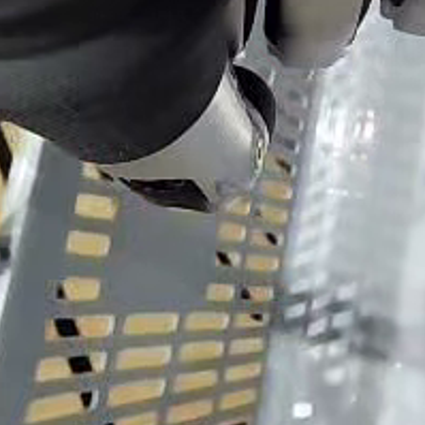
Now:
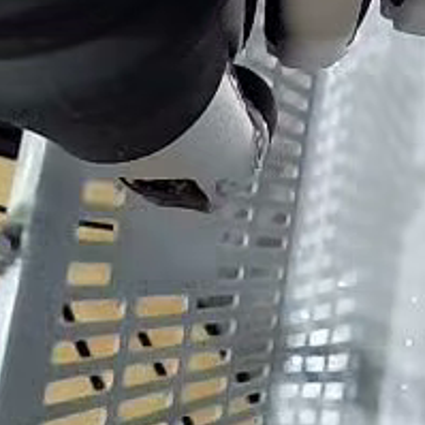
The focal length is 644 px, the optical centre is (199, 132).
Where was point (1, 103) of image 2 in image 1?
on the gripper
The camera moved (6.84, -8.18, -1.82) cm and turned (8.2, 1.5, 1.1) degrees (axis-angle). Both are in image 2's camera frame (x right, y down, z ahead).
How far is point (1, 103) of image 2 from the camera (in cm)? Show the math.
Same point in image 1: it moves with the camera, so can't triangulate
Depth ≈ 7.5 cm
